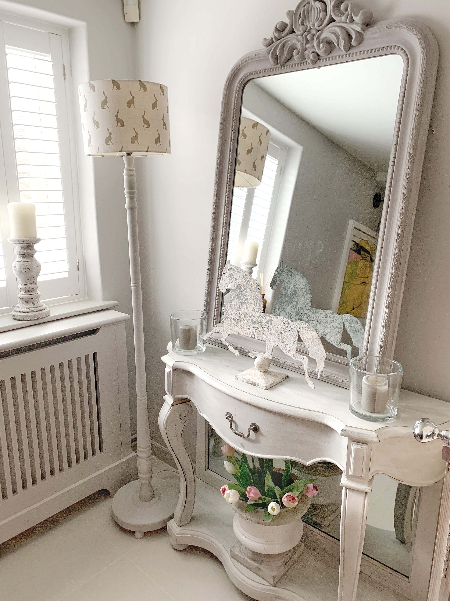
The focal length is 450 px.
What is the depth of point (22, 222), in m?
1.704
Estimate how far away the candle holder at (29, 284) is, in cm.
180.7
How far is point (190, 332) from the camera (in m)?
1.590
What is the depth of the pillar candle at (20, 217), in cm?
175.4
